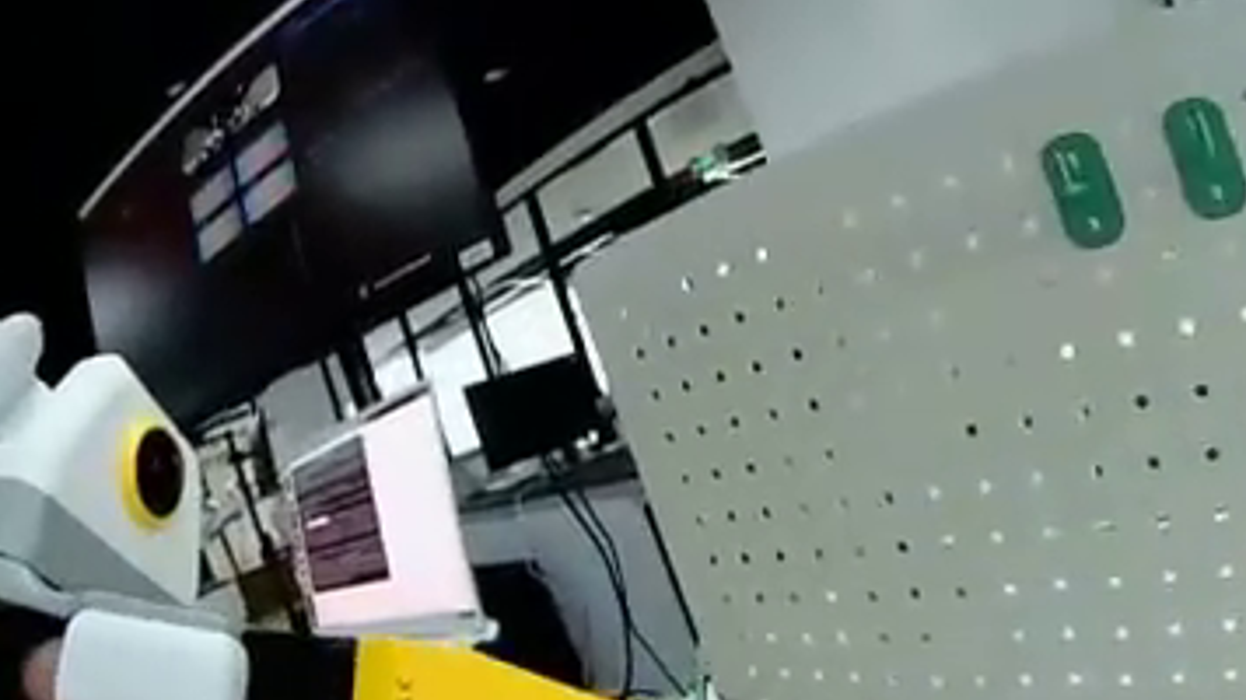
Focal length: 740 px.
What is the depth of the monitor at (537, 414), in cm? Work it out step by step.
True size: about 35.8 cm
Endpoints: (523, 368), (549, 452)
Size in the image = sqrt((549 - 523)^2 + (452 - 368)^2) = 88 px
Distance = focal length * true size / size in the image = 740 * 35.8 / 88 = 301.0 cm
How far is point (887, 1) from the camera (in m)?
2.384
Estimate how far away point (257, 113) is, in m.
0.568
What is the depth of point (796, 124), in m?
2.763
